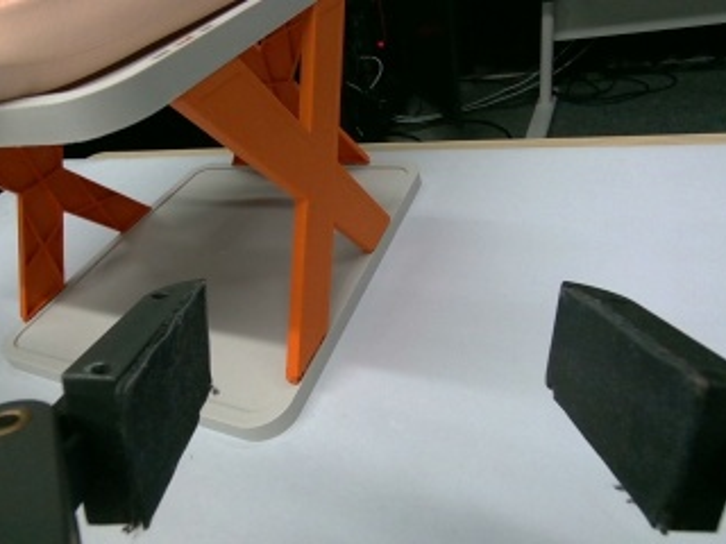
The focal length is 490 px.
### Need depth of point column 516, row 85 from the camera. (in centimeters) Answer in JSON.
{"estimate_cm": 206.8}

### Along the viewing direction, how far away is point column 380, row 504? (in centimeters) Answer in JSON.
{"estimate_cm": 21.0}

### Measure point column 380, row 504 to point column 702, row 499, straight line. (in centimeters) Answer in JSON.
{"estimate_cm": 16.2}

